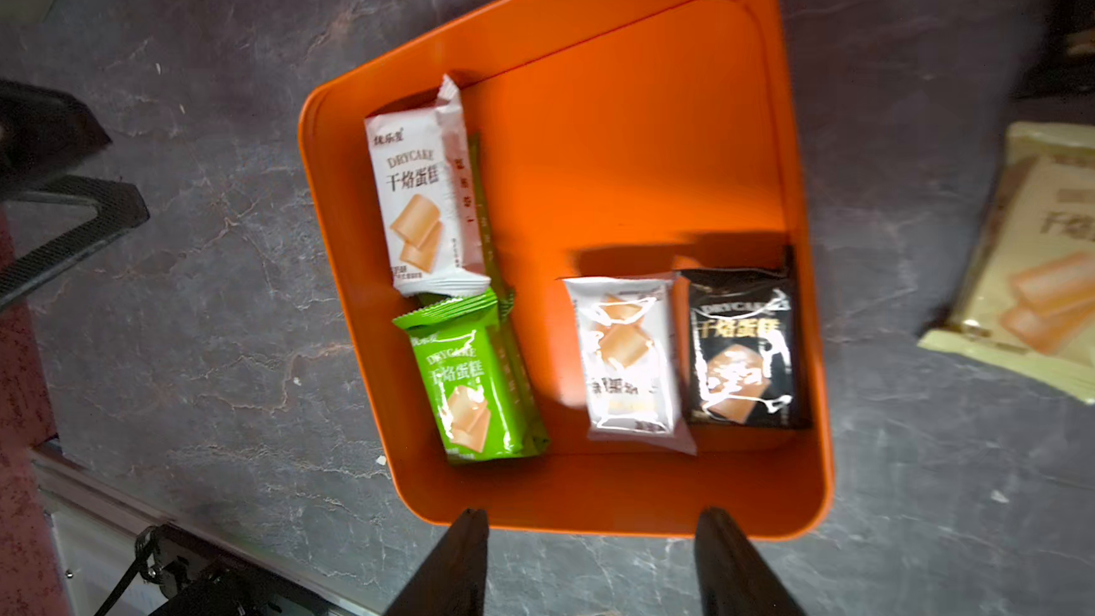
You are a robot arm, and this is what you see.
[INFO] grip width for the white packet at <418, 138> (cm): 4.6
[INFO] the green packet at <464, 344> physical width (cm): 4.9
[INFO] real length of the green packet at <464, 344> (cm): 7.6
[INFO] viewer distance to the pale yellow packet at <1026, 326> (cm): 14.8
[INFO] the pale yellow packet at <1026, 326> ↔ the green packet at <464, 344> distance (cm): 21.7
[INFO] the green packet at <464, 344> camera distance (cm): 20.1
